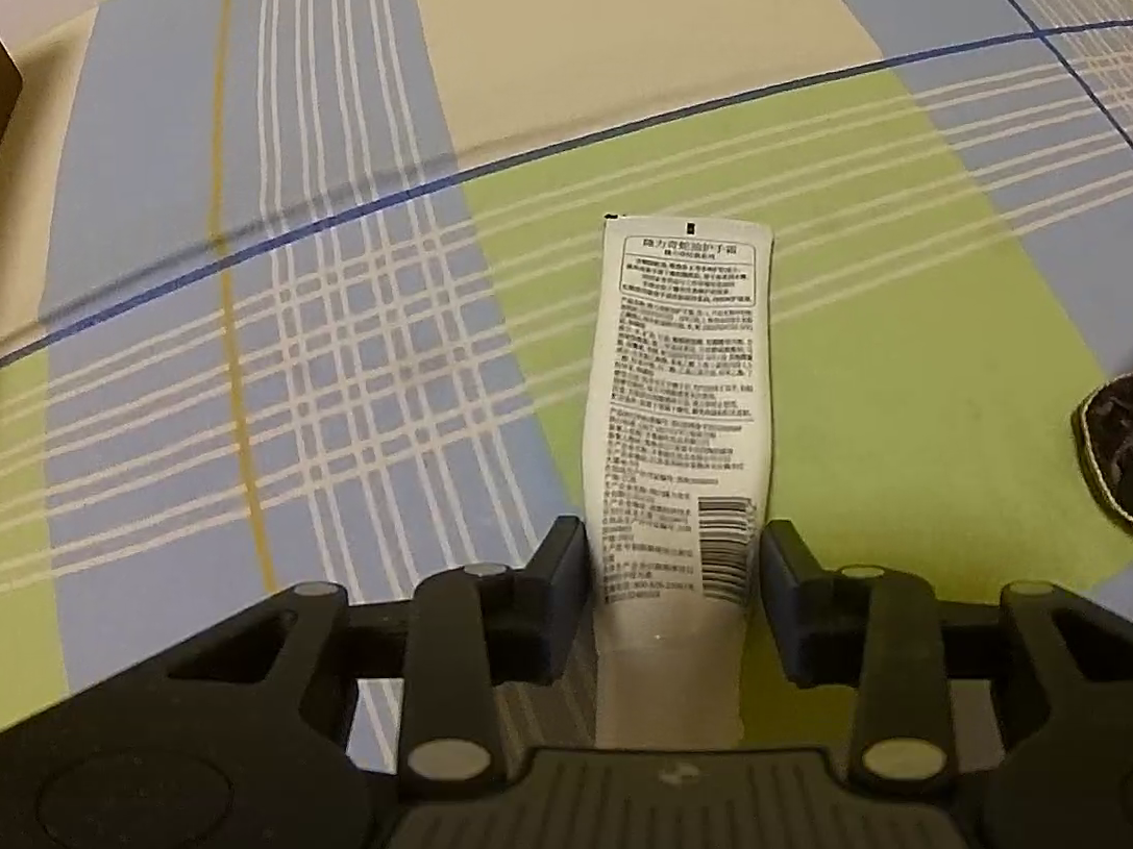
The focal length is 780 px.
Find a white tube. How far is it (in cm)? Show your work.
Position in the image: (678, 429)
Endpoints: (584, 483), (767, 484)
Size in the image = sqrt((767 - 584)**2 + (484 - 483)**2) = 183 px
Real size ~ 3.8 cm
Depth = focal length * real size / size in the image = 780 * 3.8 / 183 = 16.2 cm
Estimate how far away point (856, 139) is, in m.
0.221
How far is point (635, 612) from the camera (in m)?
0.147
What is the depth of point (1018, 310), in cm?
19.8
